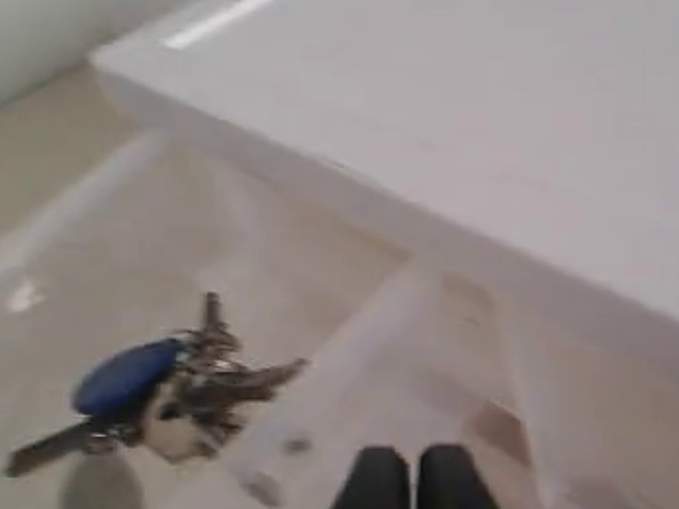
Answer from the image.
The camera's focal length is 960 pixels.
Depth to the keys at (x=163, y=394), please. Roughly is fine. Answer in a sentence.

I'd estimate 306mm.

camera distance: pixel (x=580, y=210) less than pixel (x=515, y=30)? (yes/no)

yes

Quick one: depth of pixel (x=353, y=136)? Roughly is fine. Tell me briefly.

Approximately 239mm.

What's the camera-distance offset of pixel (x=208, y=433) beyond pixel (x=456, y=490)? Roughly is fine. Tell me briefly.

Just about 192mm.

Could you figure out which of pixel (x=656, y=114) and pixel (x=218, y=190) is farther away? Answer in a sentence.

Pixel (x=218, y=190), it's more distant.

